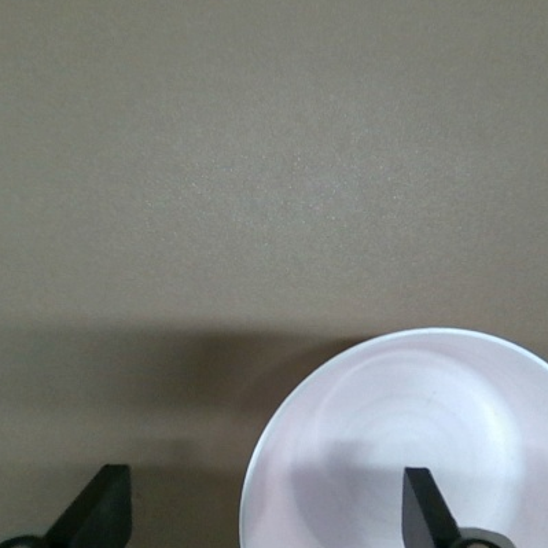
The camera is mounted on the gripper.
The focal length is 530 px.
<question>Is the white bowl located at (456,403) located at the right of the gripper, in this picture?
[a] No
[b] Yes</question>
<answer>b</answer>
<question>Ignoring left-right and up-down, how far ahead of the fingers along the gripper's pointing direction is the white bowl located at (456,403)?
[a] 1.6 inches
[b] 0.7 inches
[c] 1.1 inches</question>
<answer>a</answer>
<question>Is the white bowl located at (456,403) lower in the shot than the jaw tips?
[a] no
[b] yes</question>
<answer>a</answer>
